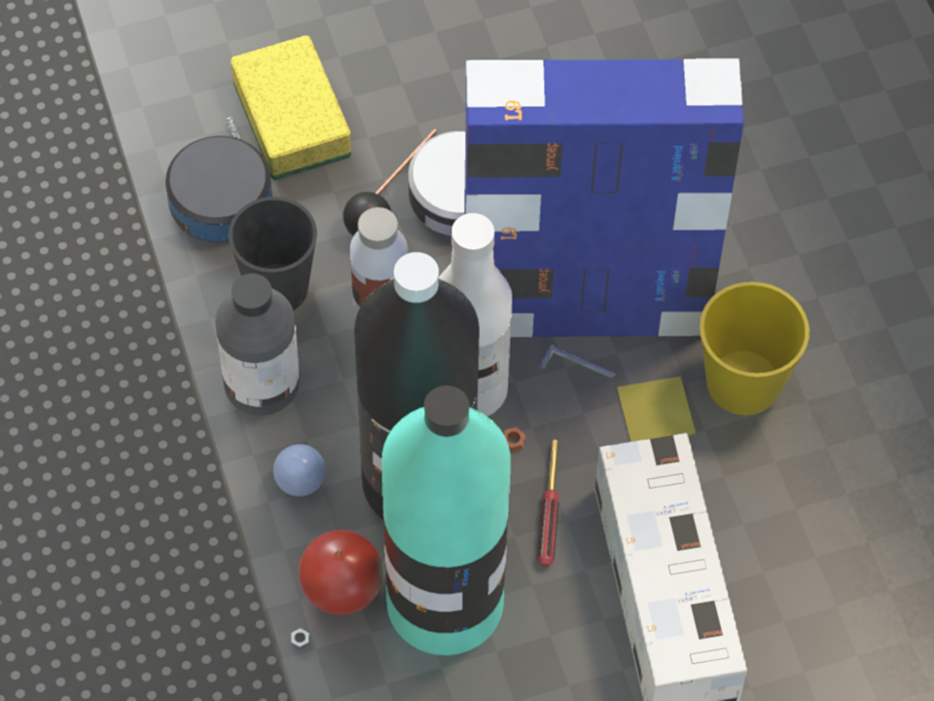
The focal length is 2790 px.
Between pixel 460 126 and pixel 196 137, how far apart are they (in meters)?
0.220

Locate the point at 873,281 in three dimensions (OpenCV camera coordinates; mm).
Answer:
(327, -55, 2251)

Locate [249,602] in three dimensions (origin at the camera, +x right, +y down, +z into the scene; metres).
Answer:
(-0.226, 0.261, 2.899)

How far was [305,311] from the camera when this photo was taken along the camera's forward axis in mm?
2232

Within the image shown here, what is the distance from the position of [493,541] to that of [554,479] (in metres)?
0.206

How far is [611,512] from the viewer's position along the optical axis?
6.839 ft

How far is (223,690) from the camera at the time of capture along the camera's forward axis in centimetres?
285.0

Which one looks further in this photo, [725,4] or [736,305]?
[725,4]

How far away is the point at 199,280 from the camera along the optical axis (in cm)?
224.5

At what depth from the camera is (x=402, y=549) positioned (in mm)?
1956

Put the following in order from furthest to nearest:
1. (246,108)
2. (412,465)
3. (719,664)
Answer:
(246,108), (719,664), (412,465)

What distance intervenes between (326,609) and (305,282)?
0.278 metres

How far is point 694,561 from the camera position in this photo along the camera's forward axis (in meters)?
2.047

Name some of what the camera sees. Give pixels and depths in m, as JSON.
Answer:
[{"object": "cup", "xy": [275, 244], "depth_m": 2.230}, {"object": "bottle", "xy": [446, 524], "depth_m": 1.893}]

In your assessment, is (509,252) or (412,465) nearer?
(412,465)

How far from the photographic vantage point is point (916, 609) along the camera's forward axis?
2.109 m

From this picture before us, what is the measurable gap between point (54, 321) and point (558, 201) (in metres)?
1.142

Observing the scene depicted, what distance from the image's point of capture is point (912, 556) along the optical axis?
2.131 metres
